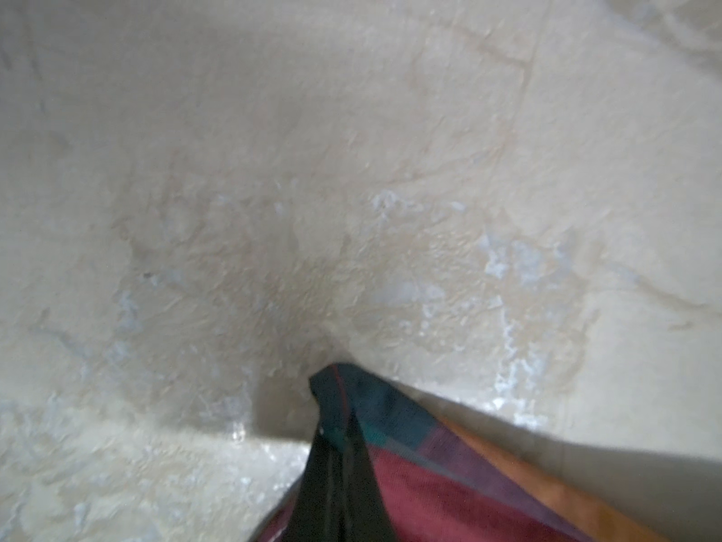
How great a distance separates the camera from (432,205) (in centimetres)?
8.8

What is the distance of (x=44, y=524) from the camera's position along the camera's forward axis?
9.6cm

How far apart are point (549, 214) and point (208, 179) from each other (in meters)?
0.097

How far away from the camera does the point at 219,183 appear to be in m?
0.081

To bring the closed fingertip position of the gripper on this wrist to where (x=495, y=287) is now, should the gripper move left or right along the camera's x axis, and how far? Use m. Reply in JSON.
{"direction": "right", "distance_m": 0.048}

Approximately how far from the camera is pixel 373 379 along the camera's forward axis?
0.096 m

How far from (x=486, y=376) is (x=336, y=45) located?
10.0cm

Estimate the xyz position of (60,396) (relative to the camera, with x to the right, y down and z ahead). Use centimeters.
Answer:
(-9.4, 3.7, 8.8)

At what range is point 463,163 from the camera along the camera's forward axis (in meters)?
0.087

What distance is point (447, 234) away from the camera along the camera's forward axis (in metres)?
0.090

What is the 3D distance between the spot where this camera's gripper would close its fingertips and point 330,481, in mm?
24

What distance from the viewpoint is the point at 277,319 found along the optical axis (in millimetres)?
90

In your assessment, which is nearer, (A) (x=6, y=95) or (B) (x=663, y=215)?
(A) (x=6, y=95)

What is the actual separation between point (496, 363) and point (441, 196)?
52 mm

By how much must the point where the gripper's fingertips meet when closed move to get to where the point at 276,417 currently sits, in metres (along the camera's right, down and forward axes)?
(-0.018, -0.005, 0.000)

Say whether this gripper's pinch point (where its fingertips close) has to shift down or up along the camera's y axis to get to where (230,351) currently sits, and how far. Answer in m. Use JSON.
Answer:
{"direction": "up", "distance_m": 0.025}

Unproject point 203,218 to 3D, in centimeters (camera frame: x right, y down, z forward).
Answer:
(-4.5, -1.4, 8.3)

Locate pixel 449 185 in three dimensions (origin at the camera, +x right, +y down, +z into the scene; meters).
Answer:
(0.024, -0.023, 0.087)

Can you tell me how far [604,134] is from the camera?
8.9cm

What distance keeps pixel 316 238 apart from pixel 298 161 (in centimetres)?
2.1

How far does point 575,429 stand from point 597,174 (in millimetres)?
75

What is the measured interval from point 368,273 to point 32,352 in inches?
4.12

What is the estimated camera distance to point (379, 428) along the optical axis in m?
0.096
